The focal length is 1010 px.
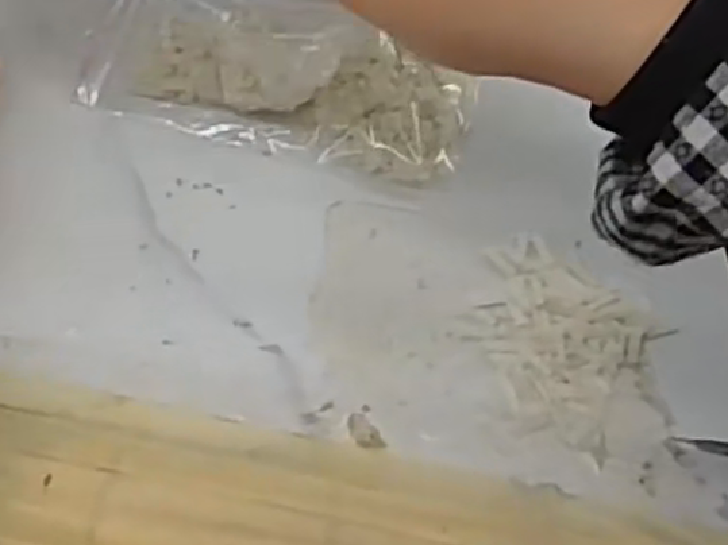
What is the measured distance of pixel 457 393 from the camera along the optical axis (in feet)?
1.118

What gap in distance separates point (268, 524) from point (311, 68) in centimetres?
15.9

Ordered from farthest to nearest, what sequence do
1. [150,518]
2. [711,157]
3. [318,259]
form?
[318,259] > [150,518] > [711,157]

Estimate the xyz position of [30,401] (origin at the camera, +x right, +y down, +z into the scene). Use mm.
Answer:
(-109, 43, 335)

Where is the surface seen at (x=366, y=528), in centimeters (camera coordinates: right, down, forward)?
(0.1, 8.1, 32.0)

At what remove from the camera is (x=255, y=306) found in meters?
0.350

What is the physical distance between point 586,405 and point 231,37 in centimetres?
17.6

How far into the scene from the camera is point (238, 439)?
334 mm

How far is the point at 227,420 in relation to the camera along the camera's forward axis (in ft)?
1.104

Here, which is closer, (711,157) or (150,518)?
(711,157)

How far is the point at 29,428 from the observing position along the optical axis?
330mm

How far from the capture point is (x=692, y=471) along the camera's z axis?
0.338m

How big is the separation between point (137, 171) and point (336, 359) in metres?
0.098

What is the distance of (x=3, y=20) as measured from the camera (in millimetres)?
375

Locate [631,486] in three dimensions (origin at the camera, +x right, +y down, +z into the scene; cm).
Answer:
(8.9, 7.2, 33.6)

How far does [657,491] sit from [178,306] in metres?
0.173

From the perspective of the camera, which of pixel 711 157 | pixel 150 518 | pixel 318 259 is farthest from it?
pixel 318 259

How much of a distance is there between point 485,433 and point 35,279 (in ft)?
0.532

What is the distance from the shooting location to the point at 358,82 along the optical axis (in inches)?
14.44

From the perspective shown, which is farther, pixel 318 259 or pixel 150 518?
pixel 318 259

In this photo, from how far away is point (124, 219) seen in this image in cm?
35.7

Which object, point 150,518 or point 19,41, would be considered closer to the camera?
point 150,518

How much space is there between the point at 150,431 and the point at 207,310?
0.147 feet
